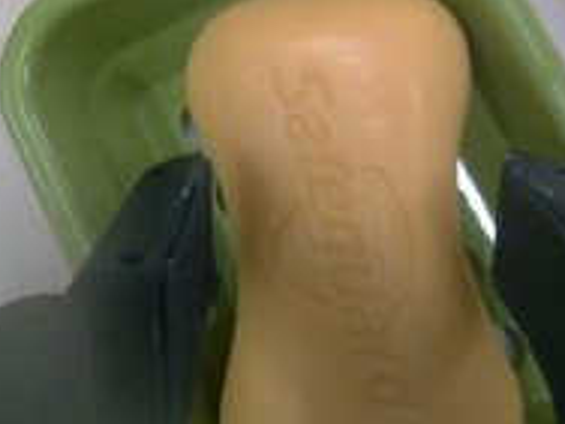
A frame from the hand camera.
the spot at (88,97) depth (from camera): 132 mm
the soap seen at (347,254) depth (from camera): 78 mm
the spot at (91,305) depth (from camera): 71 mm
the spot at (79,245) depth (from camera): 113 mm
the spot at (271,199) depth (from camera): 80 mm
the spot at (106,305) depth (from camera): 72 mm
